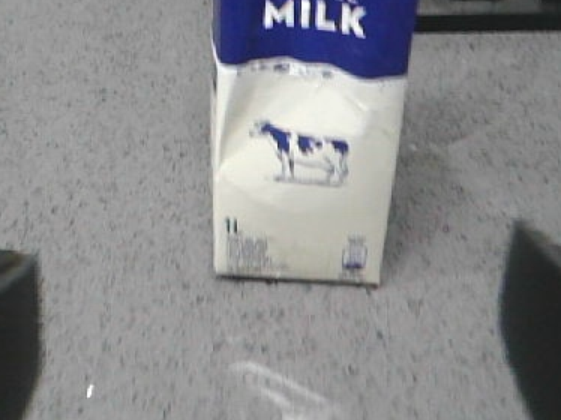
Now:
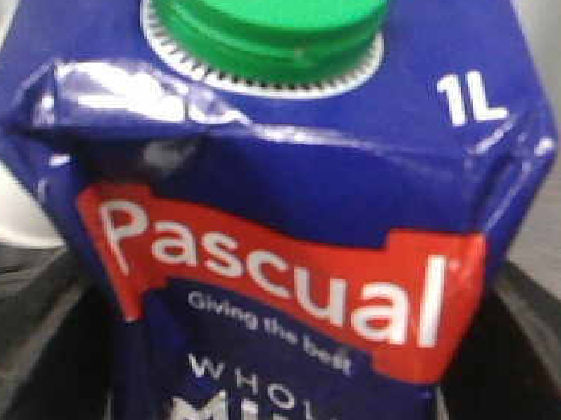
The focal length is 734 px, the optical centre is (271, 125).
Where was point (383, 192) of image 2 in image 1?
moved
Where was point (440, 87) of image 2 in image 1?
moved
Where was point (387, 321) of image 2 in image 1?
moved
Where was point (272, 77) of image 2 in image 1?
moved
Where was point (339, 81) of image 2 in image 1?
moved
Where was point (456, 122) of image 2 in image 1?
moved
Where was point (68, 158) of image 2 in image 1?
moved
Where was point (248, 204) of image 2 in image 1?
moved
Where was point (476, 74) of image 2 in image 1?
moved
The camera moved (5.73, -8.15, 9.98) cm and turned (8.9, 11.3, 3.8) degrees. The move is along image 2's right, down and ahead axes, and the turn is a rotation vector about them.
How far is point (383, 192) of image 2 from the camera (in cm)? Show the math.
In image 1: it moved, so can't triangulate
Estimated depth ≈ 7.3 cm
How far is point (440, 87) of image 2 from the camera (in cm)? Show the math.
In image 1: it moved, so can't triangulate
Estimated depth ≈ 7.7 cm
